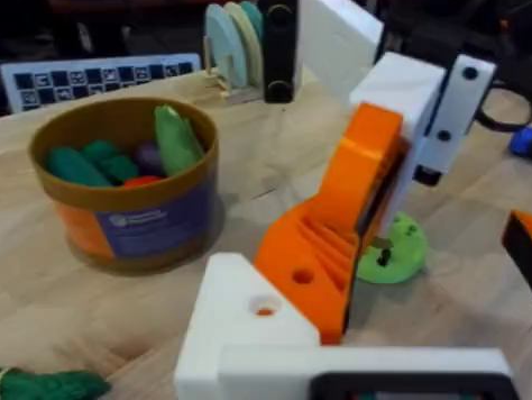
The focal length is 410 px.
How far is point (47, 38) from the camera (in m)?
2.725
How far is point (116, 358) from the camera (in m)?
0.285
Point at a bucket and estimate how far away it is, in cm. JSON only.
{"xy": [136, 227], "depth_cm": 30.1}
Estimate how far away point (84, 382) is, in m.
0.255
